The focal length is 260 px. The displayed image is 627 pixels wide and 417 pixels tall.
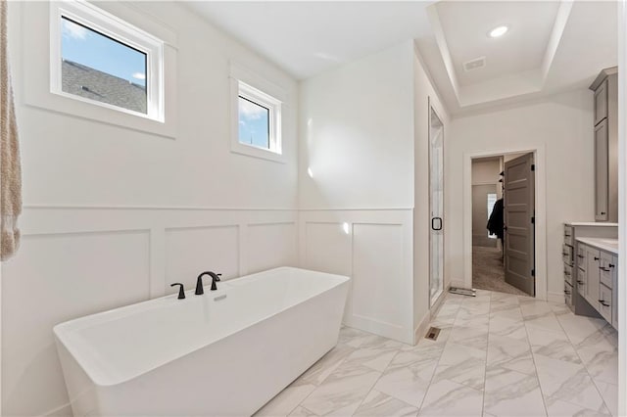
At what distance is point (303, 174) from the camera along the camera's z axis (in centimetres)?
301

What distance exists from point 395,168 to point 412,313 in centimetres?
129

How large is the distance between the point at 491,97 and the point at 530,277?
2491 mm

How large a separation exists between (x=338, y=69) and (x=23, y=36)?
7.58 feet

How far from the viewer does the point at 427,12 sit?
1988 millimetres

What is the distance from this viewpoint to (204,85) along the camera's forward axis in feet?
6.87

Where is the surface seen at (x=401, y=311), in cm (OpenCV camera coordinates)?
(78, 93, 235)

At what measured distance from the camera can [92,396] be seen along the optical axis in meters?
0.92

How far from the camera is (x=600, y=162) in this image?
2.98 metres

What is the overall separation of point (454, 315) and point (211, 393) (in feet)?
8.84

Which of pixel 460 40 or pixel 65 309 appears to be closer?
pixel 65 309

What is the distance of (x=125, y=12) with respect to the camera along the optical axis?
1648 millimetres

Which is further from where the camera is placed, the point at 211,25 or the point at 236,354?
the point at 211,25

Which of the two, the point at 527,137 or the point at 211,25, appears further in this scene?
the point at 527,137

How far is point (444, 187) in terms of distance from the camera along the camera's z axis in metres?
3.70

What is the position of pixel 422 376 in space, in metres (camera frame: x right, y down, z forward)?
(0.77, 1.18, 1.84)

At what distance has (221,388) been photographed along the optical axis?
124 cm

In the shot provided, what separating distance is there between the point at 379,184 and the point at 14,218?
2.31m

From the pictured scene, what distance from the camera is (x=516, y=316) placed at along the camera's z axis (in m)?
2.87

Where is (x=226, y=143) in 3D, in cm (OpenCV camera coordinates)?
(-75, -56, 227)

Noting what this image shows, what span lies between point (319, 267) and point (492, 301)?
7.62ft

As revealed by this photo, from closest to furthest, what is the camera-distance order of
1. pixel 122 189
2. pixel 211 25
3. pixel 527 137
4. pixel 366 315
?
pixel 122 189, pixel 211 25, pixel 366 315, pixel 527 137

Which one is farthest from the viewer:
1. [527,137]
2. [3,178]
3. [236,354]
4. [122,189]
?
[527,137]
